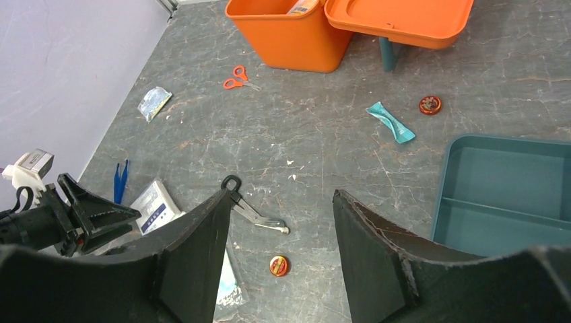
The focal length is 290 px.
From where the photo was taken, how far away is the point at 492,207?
288 mm

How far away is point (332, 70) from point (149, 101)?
405 mm

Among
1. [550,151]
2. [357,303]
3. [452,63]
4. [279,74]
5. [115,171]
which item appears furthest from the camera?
[115,171]

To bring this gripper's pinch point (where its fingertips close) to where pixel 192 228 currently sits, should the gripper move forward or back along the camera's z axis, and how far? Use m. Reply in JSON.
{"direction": "back", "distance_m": 0.058}

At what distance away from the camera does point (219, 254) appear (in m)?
0.121

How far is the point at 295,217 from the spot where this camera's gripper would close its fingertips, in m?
0.253

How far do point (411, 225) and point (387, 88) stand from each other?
0.639 ft

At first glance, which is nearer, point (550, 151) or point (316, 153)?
point (550, 151)

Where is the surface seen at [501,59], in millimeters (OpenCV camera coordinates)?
(271, -129, 360)

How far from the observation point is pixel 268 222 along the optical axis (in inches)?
15.84

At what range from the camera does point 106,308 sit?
51 mm

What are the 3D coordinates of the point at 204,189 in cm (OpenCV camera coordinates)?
(-13.2, 4.5, 48.3)

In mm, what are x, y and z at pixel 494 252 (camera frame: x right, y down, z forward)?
(211, 90, 289)

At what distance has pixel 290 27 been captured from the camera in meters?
0.390

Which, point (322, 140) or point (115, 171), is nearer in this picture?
point (322, 140)

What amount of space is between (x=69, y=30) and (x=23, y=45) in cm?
9.6

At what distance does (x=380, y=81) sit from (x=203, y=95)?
1.114ft

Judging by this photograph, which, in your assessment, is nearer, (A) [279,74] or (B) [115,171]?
(A) [279,74]

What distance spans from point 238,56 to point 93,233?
396mm

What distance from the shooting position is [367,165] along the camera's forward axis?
1.247ft

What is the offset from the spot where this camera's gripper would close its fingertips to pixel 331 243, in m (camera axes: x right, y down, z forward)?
(0.061, 0.084, 0.211)

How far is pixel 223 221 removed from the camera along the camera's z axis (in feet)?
0.422

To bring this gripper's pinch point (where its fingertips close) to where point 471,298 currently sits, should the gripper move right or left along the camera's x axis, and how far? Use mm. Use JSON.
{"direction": "right", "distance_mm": 31}

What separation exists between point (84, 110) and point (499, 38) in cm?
83.1

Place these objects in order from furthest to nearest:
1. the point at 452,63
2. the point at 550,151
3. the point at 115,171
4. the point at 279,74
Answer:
the point at 115,171 > the point at 279,74 > the point at 452,63 > the point at 550,151

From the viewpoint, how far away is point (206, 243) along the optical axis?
0.336 feet

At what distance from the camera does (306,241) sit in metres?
0.376
